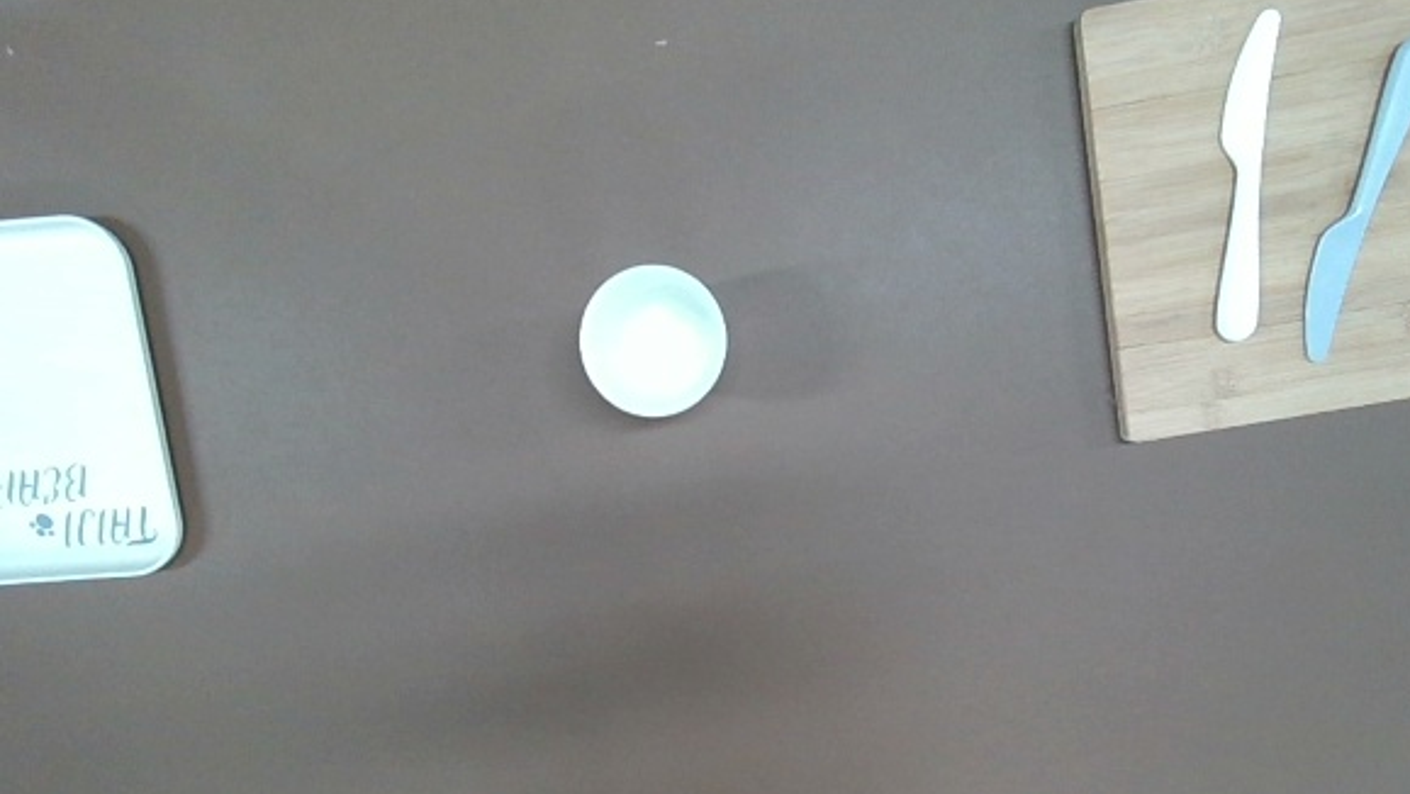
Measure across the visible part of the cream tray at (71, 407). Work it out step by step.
Real span ≈ 22.1 cm
Edge pixels: (92, 222), (92, 578)
Span in the image = 578 - 222 = 356 px
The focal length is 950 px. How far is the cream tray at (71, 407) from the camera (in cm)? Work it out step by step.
Distance from the camera = focal length * real span / span in the image = 950 * 22.1 / 356 = 59.0 cm
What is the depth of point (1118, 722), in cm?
59.0
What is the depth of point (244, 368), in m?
0.575
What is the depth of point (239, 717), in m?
0.617
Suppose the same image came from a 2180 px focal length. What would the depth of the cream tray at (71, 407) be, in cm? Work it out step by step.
Distance from the camera = focal length * real span / span in the image = 2180 * 22.1 / 356 = 135.3 cm
